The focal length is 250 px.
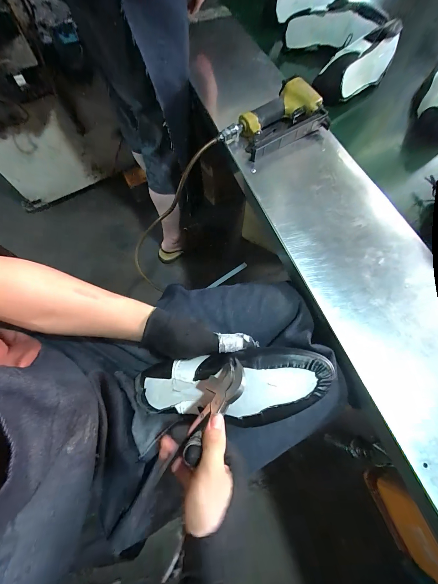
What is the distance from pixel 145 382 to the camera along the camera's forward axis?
0.385m

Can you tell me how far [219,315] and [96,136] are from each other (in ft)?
3.730

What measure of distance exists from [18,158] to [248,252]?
107.6 centimetres

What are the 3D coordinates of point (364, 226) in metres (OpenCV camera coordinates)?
(0.257, -0.115, 0.441)

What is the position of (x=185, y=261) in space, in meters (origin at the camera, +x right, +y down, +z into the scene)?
(-0.174, -0.155, 1.277)

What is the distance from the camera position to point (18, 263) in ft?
1.041

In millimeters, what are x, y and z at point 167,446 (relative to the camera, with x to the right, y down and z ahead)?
(-58, 174, 281)

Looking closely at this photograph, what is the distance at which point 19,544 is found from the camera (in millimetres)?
212

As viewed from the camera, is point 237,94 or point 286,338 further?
point 237,94

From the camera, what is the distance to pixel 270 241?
3.870 feet

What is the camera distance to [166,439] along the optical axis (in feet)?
0.932

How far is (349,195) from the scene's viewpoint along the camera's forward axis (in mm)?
473

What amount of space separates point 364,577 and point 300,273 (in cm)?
99.1

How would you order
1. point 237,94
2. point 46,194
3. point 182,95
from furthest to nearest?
point 46,194
point 237,94
point 182,95

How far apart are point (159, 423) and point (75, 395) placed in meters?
0.123

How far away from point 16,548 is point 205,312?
1.007ft

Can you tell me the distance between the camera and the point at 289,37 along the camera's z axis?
69.1 centimetres

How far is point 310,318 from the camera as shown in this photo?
402 millimetres

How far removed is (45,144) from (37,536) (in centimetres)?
132.5

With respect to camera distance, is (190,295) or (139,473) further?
(190,295)

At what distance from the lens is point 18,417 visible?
0.221 metres

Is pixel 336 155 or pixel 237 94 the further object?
pixel 237 94

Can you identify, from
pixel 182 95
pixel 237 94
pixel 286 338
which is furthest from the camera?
pixel 237 94
